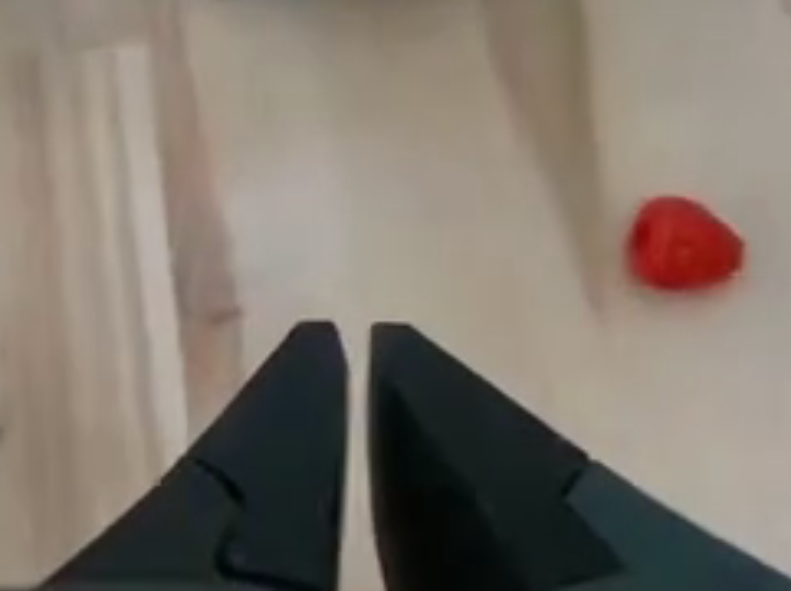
the red berry located at (684,244) aperture needed	2.7 cm
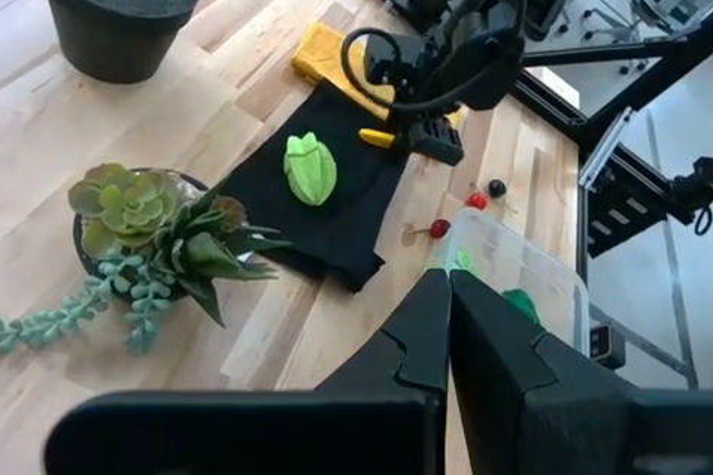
the lime-green toy fruit located at (308,160) aperture needed	4.8 cm
